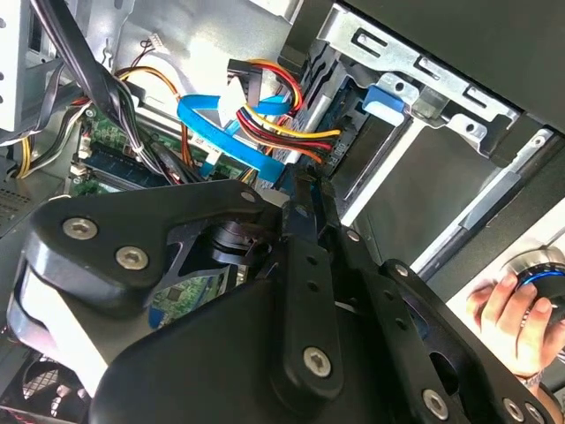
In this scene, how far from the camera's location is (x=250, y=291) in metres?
0.082

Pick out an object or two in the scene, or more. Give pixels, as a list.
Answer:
- flat blue data cable (225, 132)

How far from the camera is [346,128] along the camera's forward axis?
14.4 centimetres

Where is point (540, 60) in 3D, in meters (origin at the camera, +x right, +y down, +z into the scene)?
(0.087, -0.050, 0.116)

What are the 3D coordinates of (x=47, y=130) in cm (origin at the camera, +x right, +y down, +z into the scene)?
(-20.9, -7.2, 31.0)

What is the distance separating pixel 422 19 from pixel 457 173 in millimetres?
100

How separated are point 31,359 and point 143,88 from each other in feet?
0.903

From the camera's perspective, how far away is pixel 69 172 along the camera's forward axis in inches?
13.17

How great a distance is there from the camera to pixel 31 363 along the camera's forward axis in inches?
12.84

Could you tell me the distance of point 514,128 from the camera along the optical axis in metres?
0.133

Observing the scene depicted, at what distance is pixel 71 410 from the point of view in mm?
311

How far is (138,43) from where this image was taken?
27.2 centimetres

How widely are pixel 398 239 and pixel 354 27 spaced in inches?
6.11

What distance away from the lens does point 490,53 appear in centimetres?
11.5

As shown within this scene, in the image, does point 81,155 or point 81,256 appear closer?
point 81,256

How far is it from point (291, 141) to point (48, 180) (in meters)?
0.285

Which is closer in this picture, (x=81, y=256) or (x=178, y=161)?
(x=81, y=256)

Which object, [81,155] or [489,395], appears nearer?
[489,395]
